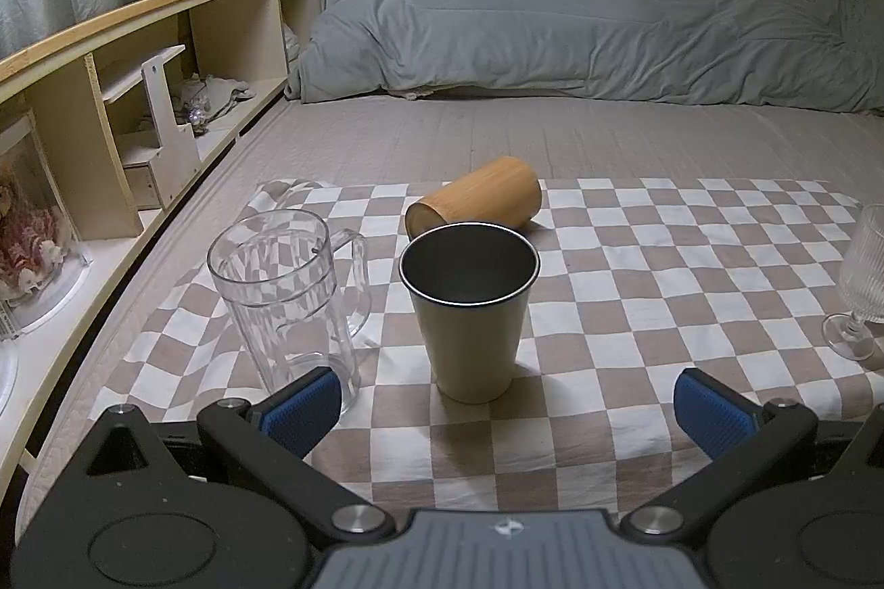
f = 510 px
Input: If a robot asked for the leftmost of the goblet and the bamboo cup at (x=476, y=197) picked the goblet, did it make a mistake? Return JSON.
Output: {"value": "yes"}
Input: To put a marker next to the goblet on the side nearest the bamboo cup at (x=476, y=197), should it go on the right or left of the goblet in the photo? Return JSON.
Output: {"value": "left"}
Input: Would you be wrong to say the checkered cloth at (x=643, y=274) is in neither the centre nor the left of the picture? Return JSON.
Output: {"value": "no"}
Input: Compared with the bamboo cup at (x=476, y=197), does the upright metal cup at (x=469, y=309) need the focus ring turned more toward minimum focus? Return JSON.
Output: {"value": "yes"}
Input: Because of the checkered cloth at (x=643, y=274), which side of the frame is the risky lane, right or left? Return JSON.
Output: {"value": "right"}
